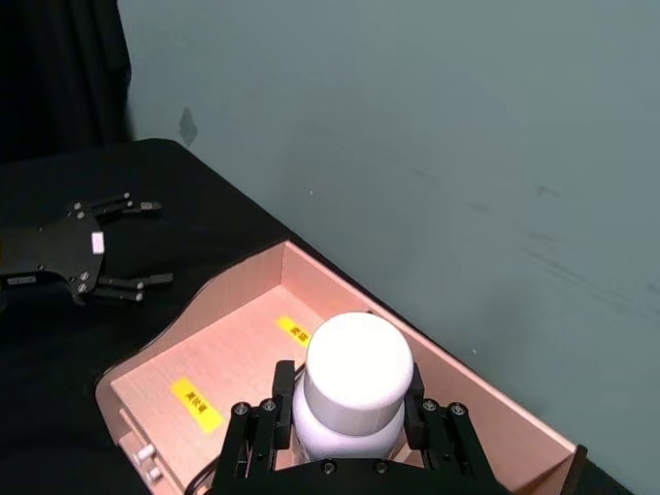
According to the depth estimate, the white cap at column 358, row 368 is 12.3 cm from the camera.
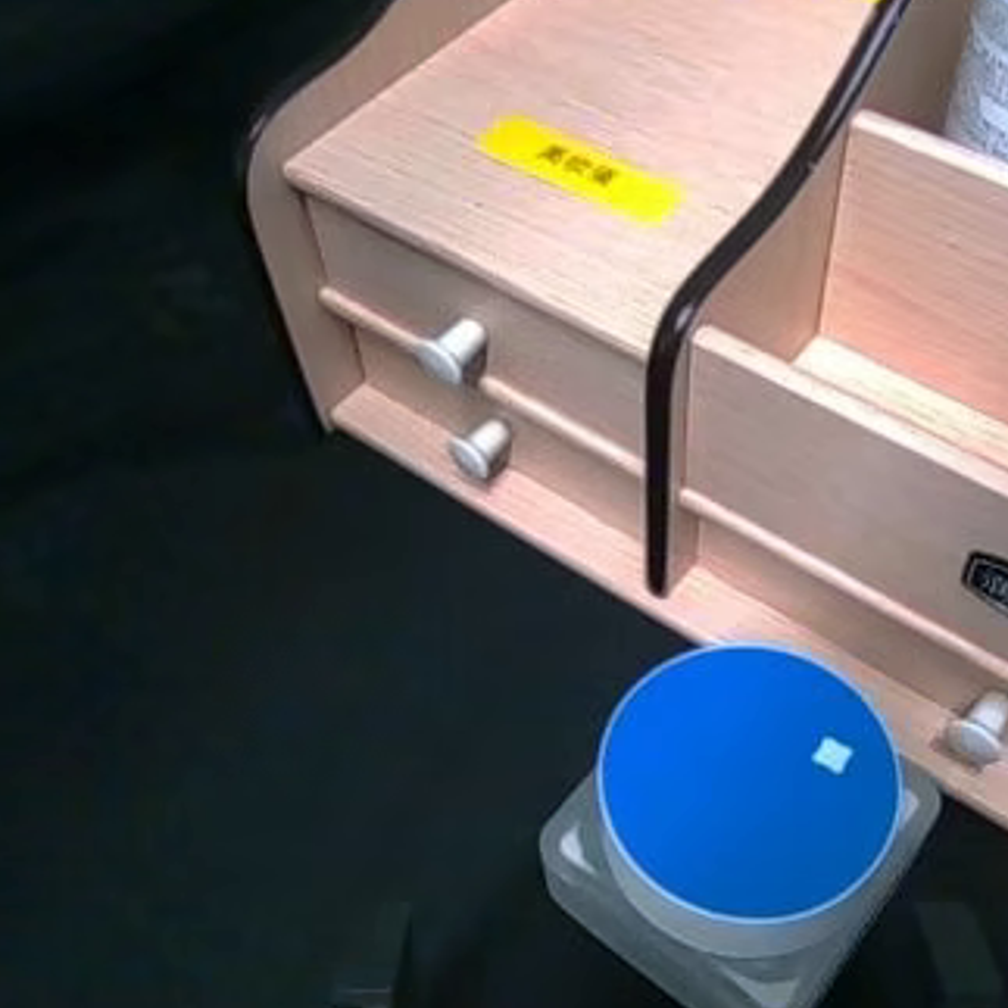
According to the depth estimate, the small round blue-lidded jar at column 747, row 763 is 21.8 cm from the camera.
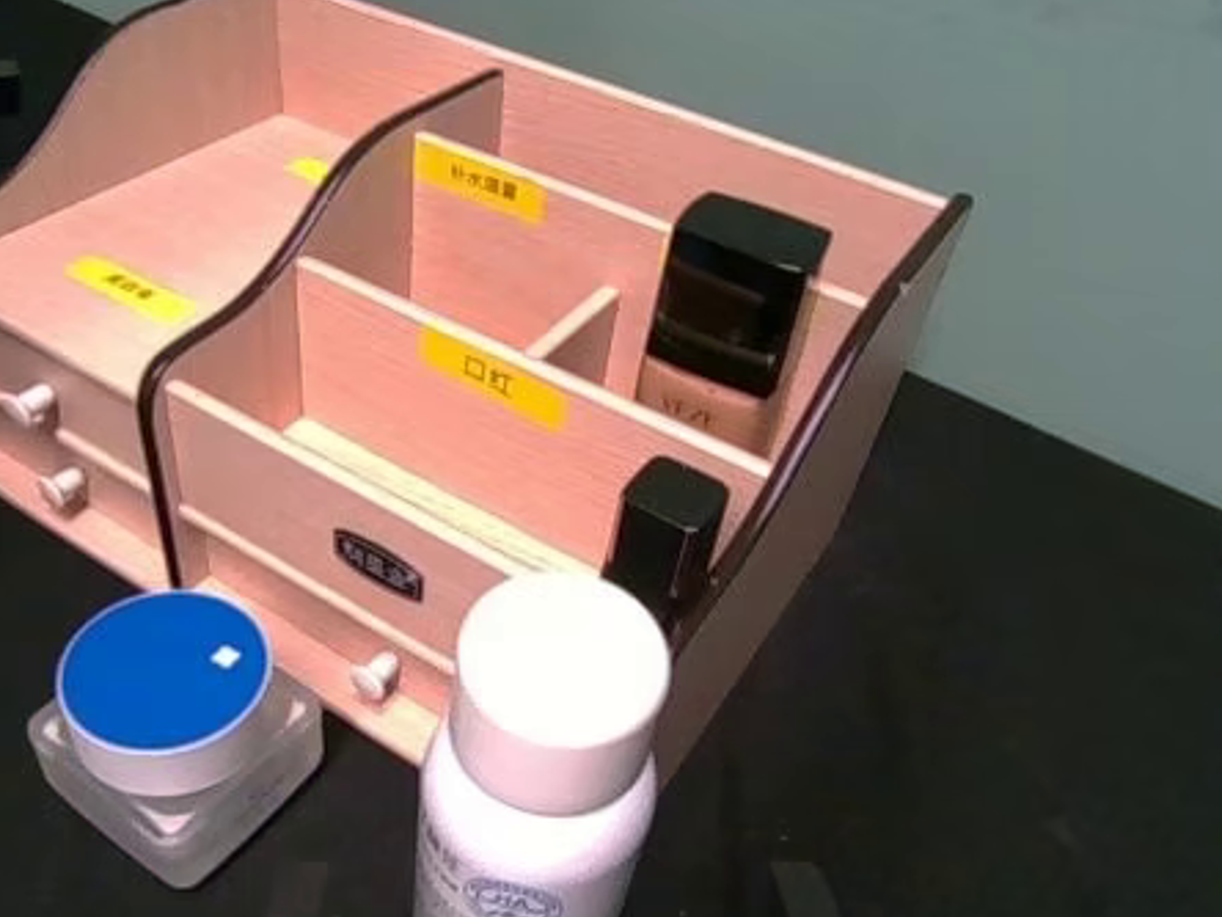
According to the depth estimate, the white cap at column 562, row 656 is 17.6 cm from the camera.
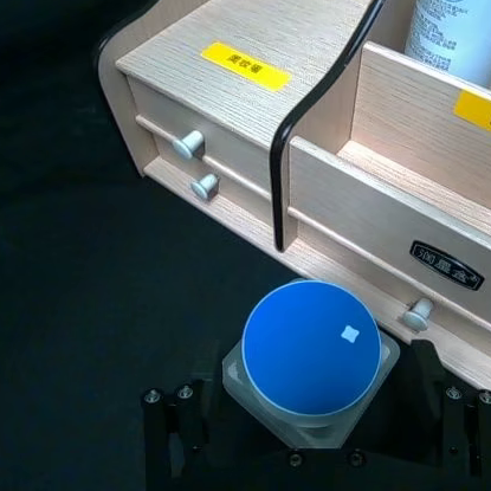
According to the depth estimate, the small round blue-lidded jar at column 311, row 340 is 17.9 cm from the camera.
